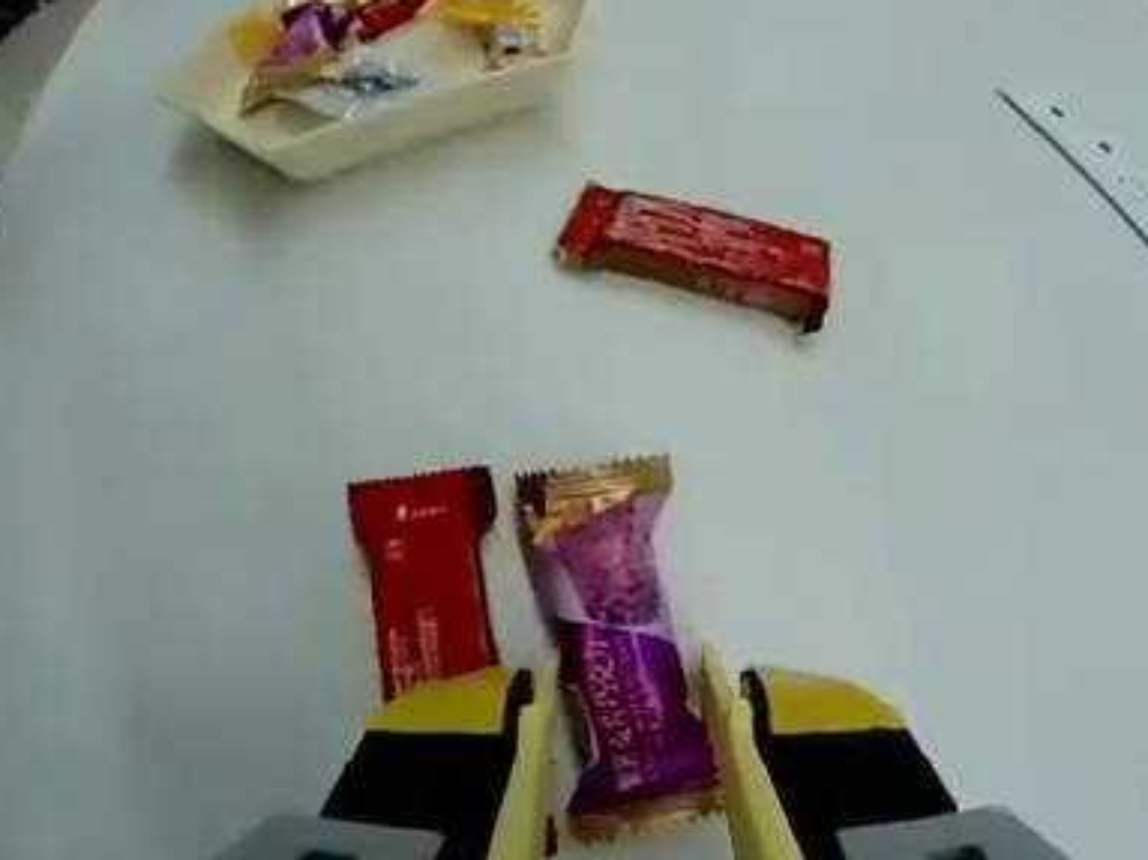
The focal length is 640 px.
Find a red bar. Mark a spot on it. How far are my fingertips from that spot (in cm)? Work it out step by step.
Where the fingertips would meet: at (695, 654), depth ≈ 12.8 cm
Red bar: at (696, 250), depth ≈ 18.7 cm
Ahead = object depth - fingertip depth = 18.7 - 12.8 = 5.9 cm
Right of the fingertips ≈ 0.5 cm
Down from the fingertips ≈ -9.9 cm
Distance = sqrt(ahead^2 + right^2 + down^2) = sqrt(5.9^2 + 0.5^2 + (-9.9)^2) = 11.5 cm
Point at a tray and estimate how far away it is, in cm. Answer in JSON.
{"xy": [499, 46], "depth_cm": 24.0}
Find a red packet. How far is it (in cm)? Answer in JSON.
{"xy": [424, 576], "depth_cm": 13.7}
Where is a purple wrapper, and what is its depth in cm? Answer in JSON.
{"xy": [615, 672], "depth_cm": 12.4}
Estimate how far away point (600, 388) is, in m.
0.176
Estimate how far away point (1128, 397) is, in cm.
18.4
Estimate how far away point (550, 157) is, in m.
0.225
